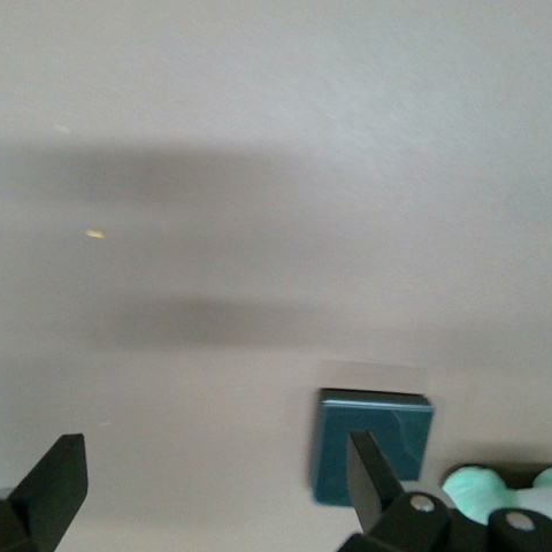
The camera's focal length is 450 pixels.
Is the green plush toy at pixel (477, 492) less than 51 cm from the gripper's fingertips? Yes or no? Yes
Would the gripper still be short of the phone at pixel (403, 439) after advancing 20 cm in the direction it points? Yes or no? No
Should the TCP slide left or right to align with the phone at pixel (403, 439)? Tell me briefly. Right, no doubt.
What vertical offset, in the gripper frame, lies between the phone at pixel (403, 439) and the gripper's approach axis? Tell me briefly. Jog 6.0 cm down.
